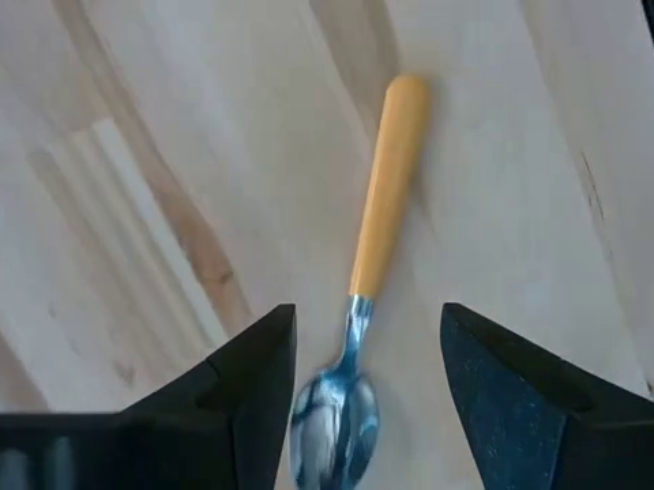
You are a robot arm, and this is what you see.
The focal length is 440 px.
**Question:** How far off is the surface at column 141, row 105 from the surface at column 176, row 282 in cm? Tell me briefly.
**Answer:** Straight line: 7.8 cm.

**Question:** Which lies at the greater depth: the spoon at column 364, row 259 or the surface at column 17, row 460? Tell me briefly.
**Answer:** The spoon at column 364, row 259 is further away.

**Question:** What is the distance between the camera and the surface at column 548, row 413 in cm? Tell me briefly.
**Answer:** It's 6.3 cm away.

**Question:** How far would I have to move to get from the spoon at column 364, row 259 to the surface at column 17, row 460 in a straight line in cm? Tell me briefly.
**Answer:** Approximately 17.0 cm.

